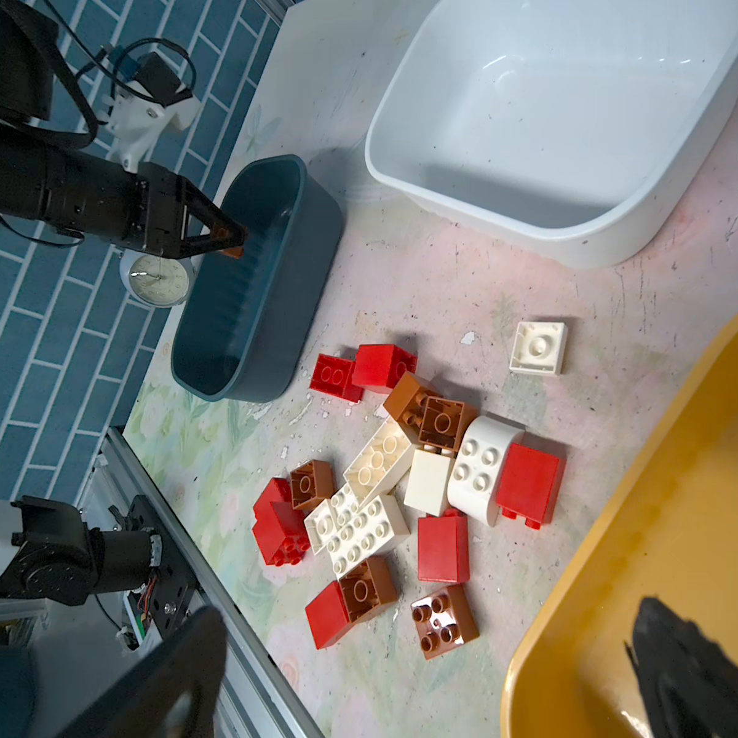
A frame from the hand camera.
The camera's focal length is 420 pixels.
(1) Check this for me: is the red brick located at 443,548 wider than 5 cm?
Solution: no
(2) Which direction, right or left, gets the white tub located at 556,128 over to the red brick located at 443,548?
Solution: left
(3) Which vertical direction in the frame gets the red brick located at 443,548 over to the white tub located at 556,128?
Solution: up
